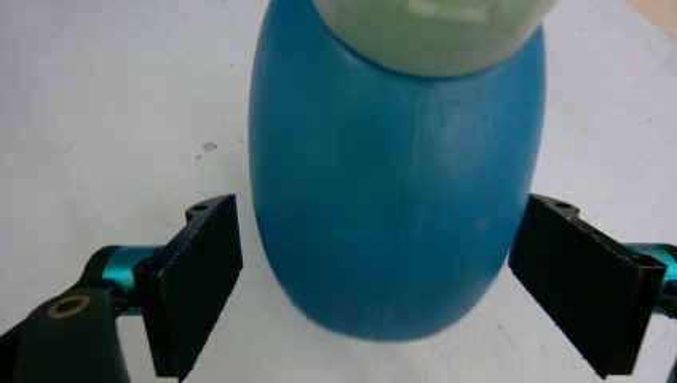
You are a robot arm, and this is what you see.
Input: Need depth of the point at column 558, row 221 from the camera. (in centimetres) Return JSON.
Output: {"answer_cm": 8.4}
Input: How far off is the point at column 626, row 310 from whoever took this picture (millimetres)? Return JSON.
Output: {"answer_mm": 65}
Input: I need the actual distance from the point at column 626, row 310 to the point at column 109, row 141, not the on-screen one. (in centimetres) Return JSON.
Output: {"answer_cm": 26.7}
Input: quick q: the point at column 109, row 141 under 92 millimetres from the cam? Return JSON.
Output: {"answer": false}
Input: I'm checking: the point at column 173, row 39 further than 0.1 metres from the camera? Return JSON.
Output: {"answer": true}
